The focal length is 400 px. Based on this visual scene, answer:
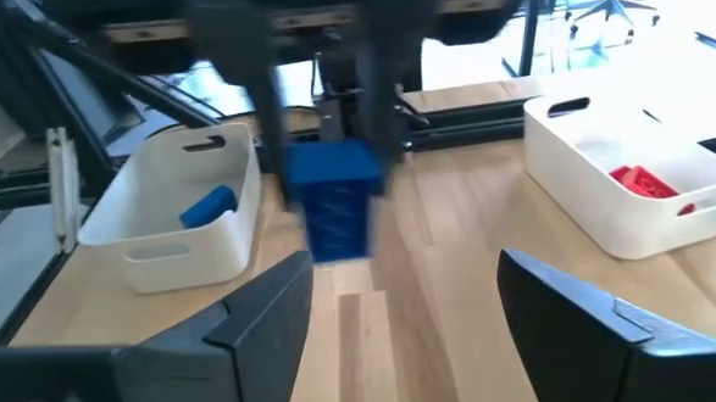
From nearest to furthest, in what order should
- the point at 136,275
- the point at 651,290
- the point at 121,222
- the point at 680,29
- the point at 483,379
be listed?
the point at 483,379
the point at 651,290
the point at 136,275
the point at 121,222
the point at 680,29

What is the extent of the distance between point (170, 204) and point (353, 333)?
0.30m

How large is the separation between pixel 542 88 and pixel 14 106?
2.91 m

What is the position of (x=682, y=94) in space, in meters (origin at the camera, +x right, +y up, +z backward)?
(0.455, 0.150, -0.528)

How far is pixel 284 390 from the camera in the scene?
83 mm

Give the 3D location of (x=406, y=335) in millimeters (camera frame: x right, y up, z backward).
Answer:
(42, -114, -331)

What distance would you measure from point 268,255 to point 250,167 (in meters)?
0.11

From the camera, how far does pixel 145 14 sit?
0.451 feet

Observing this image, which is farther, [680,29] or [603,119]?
[680,29]

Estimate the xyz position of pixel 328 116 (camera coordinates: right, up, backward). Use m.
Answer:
(-0.039, 0.115, -0.537)

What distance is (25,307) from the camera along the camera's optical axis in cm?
41.2

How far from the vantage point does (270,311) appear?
2.86 inches

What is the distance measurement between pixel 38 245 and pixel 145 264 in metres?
0.24

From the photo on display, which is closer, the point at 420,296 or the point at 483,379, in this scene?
the point at 483,379

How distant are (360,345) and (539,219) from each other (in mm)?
230

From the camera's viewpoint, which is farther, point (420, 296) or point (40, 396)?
point (420, 296)

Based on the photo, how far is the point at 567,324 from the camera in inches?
2.84

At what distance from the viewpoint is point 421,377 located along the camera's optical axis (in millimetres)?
302

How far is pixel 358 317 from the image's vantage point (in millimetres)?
351

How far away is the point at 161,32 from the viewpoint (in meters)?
0.14

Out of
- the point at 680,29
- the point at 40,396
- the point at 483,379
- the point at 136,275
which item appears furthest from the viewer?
the point at 680,29

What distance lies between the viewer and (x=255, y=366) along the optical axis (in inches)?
2.64

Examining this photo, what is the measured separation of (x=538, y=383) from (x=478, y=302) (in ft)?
0.90
